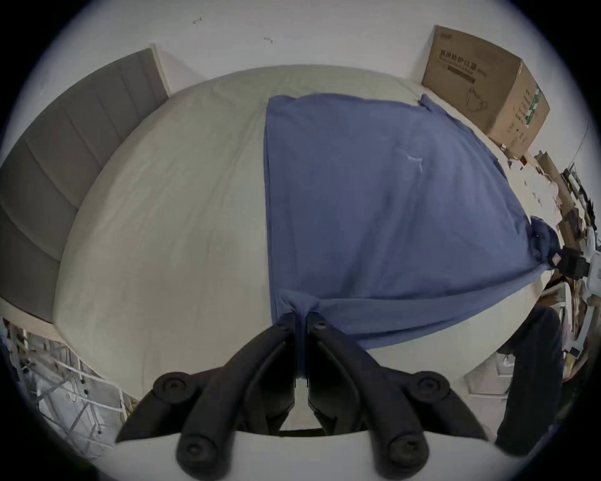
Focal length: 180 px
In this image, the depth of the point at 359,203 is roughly eighteen centimetres.
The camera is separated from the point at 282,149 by twenty-two centimetres.
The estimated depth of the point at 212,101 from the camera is thirty-six centimetres.
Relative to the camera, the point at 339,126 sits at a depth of twenty-four centimetres.
